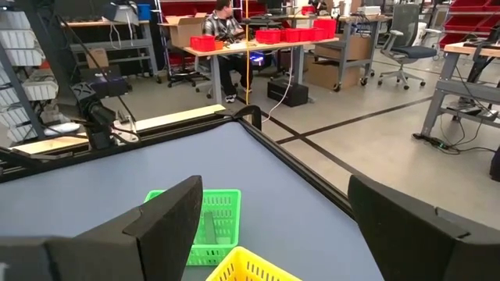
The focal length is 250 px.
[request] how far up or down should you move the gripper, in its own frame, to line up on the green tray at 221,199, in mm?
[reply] 177 millimetres down
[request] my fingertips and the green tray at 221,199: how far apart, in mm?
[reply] 316 millimetres
